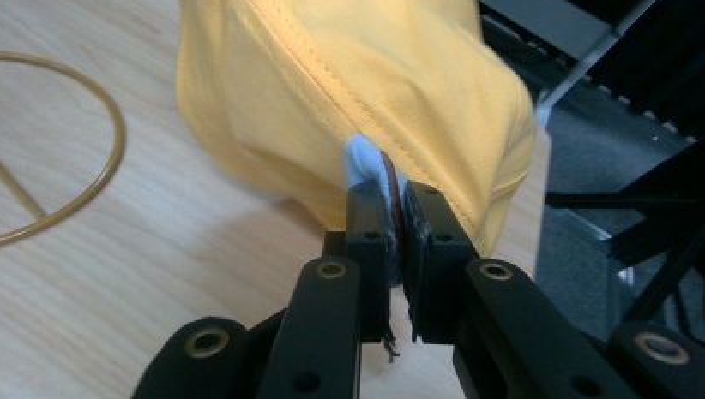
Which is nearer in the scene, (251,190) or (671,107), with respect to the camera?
(251,190)

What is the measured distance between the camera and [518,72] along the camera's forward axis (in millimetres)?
1820

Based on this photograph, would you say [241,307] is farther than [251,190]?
No

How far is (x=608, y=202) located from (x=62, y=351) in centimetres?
143.2

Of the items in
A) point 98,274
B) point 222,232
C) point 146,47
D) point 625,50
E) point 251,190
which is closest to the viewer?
point 98,274

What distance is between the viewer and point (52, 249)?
0.214 meters

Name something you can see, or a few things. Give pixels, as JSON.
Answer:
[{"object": "yellow cap", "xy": [352, 86]}]

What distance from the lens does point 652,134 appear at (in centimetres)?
191.6

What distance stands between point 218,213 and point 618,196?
4.441 feet

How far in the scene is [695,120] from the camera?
5.934 ft

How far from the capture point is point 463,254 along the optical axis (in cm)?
7.8

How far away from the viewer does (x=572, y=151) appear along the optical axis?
63.02 inches

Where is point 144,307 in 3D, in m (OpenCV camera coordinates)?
(-0.119, 0.062, 0.213)

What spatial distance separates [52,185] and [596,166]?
1.850 m

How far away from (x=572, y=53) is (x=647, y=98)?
0.671m

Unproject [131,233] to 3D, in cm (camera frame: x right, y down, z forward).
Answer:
(-13.8, 2.1, 23.3)

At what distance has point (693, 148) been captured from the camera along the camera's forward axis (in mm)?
1085

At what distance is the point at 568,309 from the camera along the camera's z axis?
115.9 centimetres
